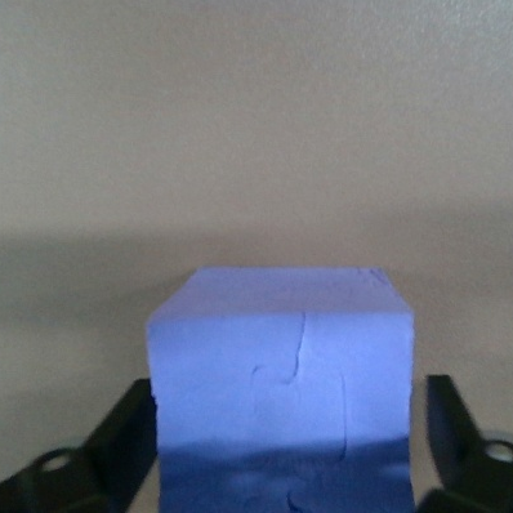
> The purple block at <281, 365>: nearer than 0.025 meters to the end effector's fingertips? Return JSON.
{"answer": false}
